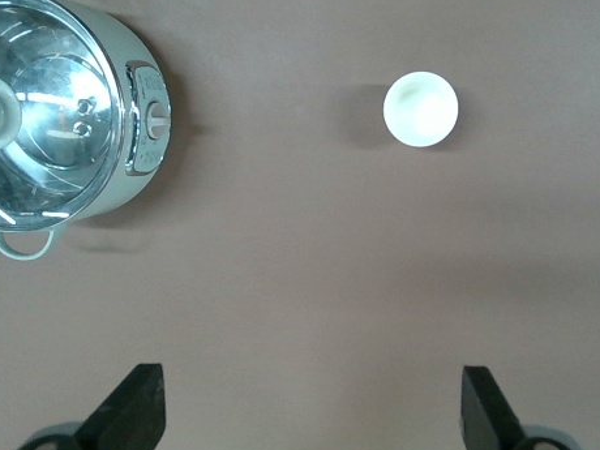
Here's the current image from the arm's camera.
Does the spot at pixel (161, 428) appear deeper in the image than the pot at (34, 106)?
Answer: No
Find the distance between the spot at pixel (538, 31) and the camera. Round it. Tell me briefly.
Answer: Its depth is about 55 cm.
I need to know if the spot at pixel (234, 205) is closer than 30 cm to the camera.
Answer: No
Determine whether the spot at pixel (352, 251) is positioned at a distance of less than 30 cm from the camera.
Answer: No
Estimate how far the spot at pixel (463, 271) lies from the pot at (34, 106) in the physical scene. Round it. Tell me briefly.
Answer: Close to 54 cm.
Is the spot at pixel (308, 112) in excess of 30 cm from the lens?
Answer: Yes
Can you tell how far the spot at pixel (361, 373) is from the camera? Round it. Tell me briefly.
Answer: I'd estimate 67 cm.
